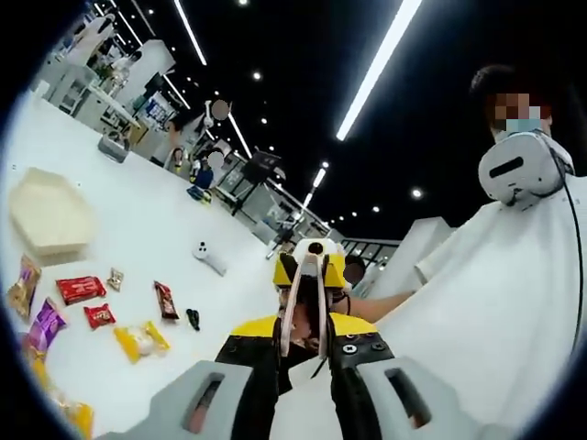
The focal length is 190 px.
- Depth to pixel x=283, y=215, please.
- 5.74 m or so.
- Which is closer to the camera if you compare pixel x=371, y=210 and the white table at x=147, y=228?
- Should be the white table at x=147, y=228.
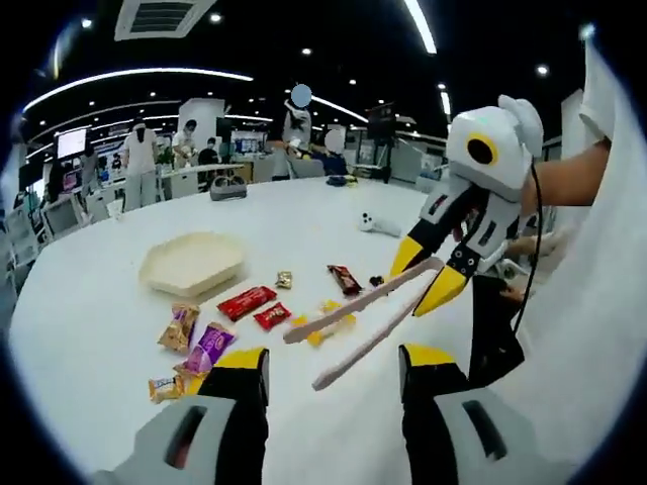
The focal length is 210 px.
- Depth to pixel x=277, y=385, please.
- 0.18 m or so.
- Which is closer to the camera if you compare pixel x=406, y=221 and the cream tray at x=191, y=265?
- Should be the cream tray at x=191, y=265.
